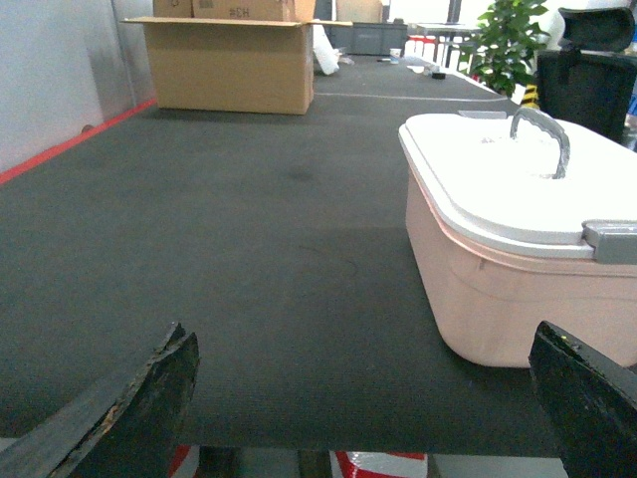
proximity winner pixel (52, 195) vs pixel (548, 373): Pixel (548, 373).
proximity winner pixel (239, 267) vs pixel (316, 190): Pixel (239, 267).
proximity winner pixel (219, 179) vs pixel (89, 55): Pixel (219, 179).
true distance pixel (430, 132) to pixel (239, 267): 284 mm.
